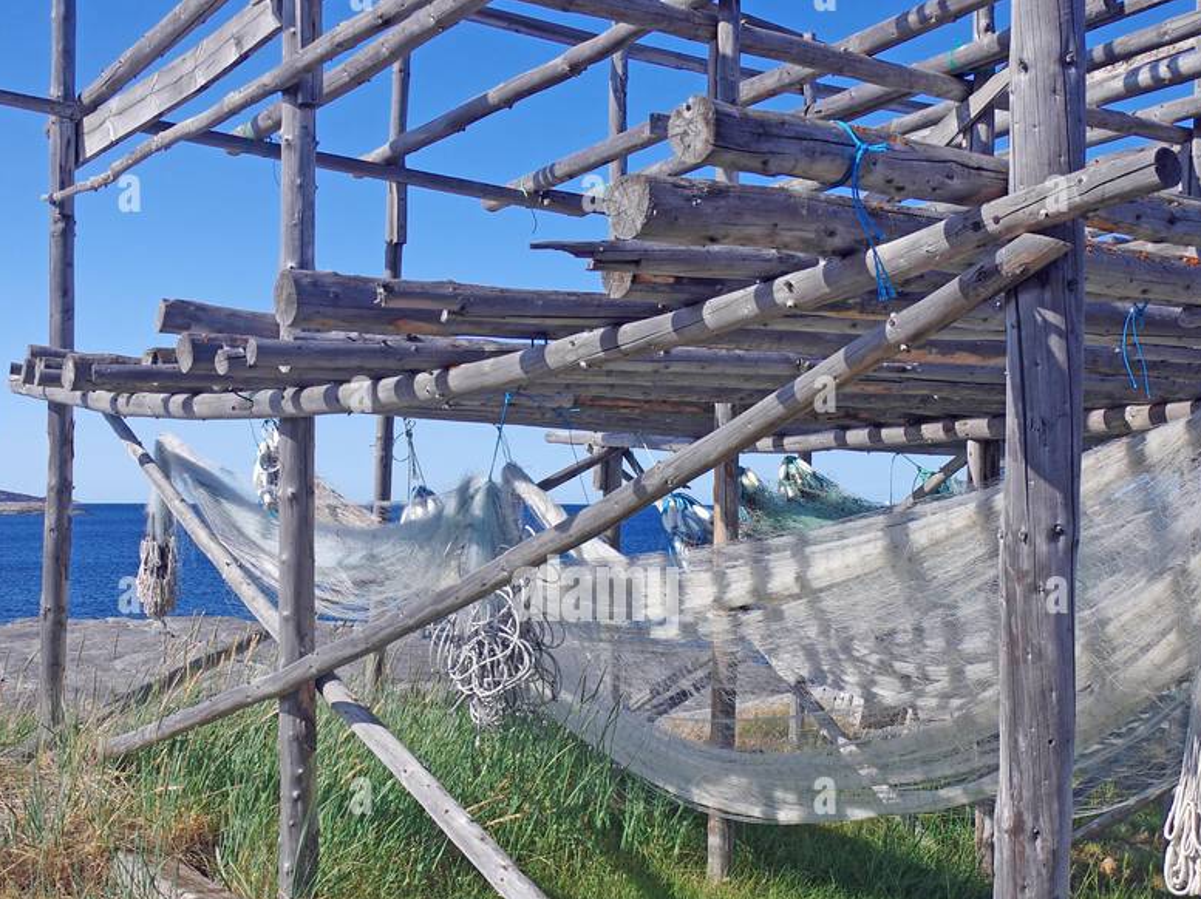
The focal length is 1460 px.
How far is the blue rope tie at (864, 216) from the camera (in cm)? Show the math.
Edge pixels: (849, 124), (883, 302)
True size ≈ 32.8 cm
Apparent size = √((883 - 849)² + (302 - 124)²) = 181 px
Distance from the camera = focal length · true size / apparent size = 1460 · 32.8 / 181 = 264.6 cm
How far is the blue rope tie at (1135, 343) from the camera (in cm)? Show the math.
Edge pixels: (1135, 302), (1135, 392)
True size ≈ 19.8 cm
Apparent size = 392 - 302 = 90 px
Distance from the camera = focal length · true size / apparent size = 1460 · 19.8 / 90 = 321.2 cm
